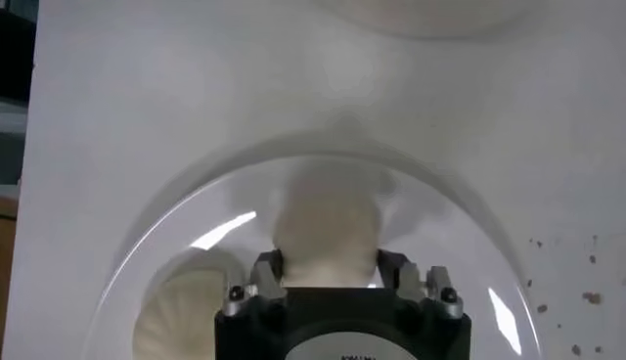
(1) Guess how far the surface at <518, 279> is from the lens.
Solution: About 249 millimetres.
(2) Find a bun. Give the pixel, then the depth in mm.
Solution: <328, 225>, 210 millimetres
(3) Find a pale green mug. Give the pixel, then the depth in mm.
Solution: I'd need a view that shows the pale green mug, and this one doesn't.
